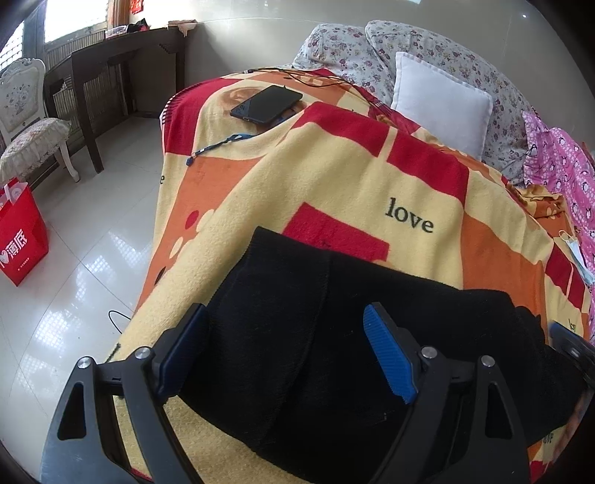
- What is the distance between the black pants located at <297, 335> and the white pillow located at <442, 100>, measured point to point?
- Close to 33 in.
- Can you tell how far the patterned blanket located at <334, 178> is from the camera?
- It's 9 in away.
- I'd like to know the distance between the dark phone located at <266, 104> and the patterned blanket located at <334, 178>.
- Approximately 10 in.
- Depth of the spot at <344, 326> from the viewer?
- Estimated at 5 in.
